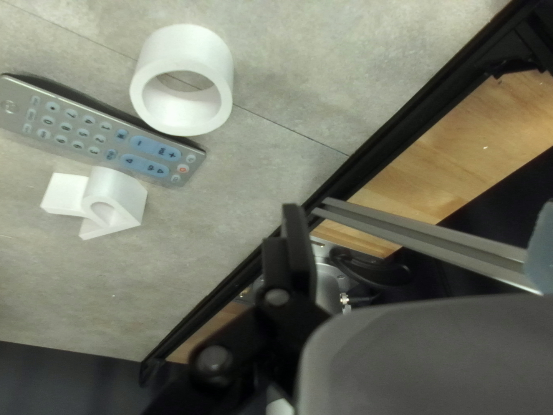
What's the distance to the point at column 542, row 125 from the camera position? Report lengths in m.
Around 0.356 m
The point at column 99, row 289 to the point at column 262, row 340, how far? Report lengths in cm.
Around 50.9 cm
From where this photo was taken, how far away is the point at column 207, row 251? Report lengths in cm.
Around 48.6 cm
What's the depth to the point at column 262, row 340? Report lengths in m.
Around 0.103 m
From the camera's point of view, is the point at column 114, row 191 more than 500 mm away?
No
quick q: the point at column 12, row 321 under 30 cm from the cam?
No
